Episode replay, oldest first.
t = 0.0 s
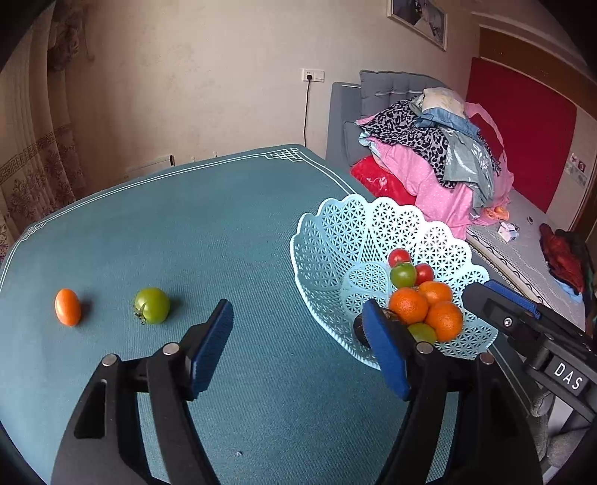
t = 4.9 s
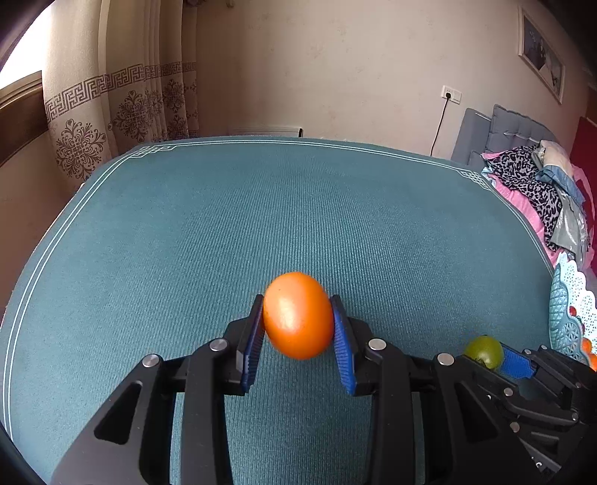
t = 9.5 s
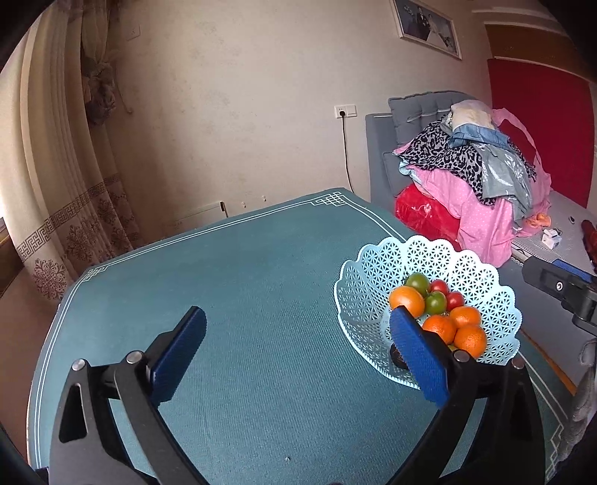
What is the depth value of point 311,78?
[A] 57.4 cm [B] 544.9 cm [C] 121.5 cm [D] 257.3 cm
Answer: C
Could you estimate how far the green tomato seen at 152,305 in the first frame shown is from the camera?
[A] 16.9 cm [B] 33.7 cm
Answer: A
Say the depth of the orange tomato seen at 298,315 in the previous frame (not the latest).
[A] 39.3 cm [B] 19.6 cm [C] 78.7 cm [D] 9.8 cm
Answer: D
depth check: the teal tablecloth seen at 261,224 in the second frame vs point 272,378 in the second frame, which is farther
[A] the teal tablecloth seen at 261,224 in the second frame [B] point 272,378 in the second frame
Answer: A
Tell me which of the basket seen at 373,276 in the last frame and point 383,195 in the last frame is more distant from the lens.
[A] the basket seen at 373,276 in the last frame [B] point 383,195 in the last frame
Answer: B
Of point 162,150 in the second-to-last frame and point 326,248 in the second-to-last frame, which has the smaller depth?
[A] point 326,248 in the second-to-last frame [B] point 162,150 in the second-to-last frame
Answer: A
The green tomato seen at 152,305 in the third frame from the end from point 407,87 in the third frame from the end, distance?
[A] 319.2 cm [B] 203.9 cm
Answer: B
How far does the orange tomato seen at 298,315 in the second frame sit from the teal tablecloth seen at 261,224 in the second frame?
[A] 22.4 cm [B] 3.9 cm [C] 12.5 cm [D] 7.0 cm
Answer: C
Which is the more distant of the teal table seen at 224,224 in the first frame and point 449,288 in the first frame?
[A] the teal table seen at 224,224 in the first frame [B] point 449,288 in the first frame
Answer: A
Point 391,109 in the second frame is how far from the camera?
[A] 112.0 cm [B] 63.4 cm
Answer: A
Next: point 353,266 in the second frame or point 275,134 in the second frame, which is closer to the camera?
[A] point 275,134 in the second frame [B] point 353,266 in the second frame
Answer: B
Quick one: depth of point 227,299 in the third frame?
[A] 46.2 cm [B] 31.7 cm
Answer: B
